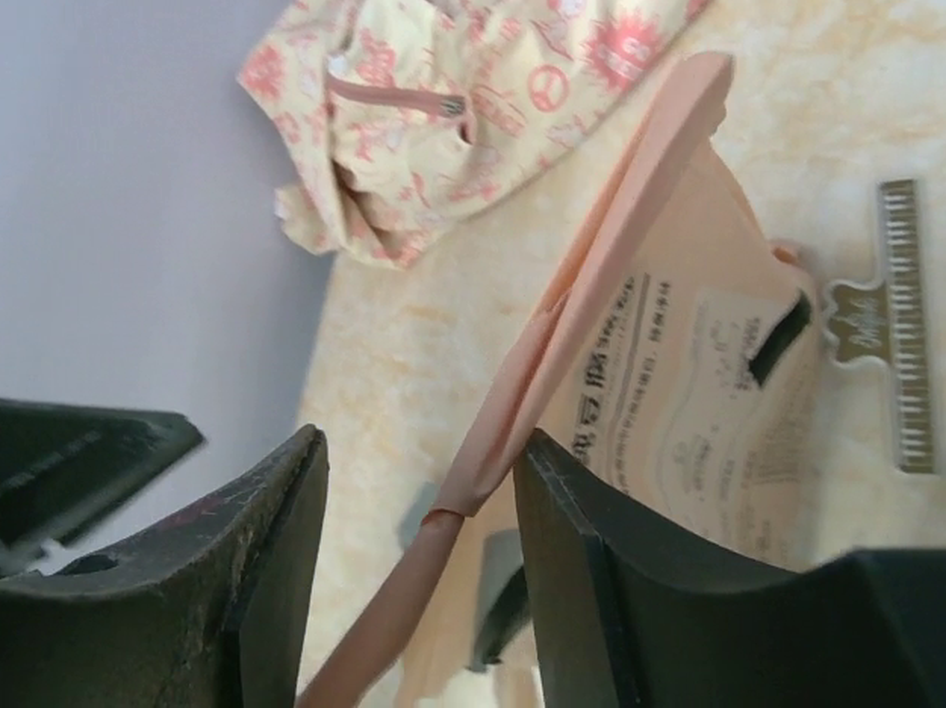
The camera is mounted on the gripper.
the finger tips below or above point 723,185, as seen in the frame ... Below.
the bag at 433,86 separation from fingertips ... 0.41 meters.
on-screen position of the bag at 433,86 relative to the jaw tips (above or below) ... Above.
